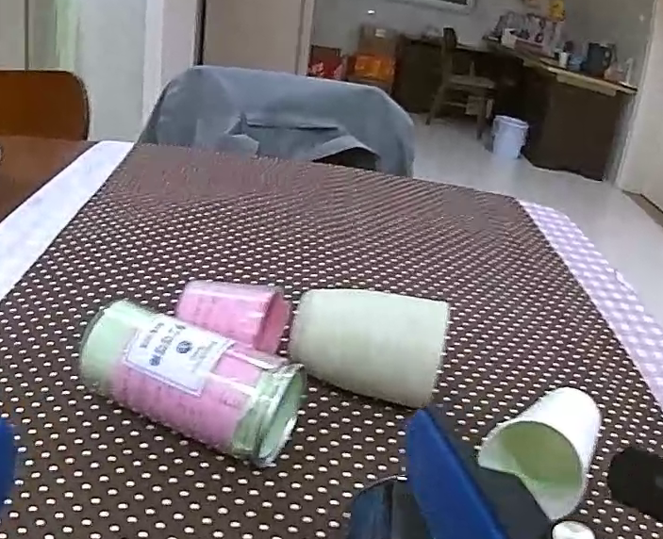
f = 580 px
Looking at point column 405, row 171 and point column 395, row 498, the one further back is point column 405, row 171.
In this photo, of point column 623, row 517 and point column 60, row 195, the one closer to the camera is point column 623, row 517.
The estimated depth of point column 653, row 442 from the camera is 42.3 centimetres.
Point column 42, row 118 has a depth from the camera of 95.3 centimetres.
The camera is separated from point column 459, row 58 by 462.3 centimetres.
